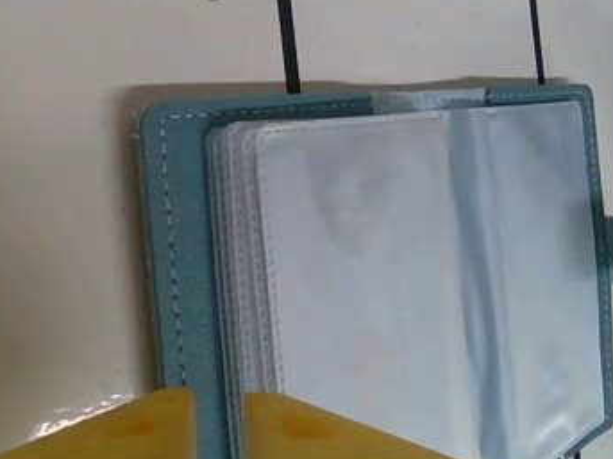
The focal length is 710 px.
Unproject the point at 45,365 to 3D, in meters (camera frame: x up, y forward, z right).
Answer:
(-0.021, 0.108, -0.041)

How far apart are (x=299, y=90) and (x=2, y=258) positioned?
0.231 ft

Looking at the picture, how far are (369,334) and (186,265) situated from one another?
4.2 centimetres

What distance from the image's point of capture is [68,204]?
11.0cm

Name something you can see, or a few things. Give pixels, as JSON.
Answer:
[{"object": "clear sleeves", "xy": [428, 274]}]

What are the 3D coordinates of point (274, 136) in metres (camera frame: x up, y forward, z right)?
(0.016, 0.124, -0.006)

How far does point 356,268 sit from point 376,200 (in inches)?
0.57

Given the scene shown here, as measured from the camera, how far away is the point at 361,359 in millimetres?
141

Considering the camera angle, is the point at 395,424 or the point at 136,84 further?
the point at 395,424

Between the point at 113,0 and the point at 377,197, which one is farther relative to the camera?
the point at 377,197

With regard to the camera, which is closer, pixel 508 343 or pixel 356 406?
pixel 356 406

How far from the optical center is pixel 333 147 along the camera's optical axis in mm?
134

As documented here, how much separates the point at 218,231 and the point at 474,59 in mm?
101

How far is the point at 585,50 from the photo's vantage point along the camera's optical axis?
0.233 m

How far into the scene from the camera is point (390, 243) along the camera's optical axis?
0.147 meters

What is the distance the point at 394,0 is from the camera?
0.549 feet

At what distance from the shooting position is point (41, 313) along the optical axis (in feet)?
0.354

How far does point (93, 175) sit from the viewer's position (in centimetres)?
11.3
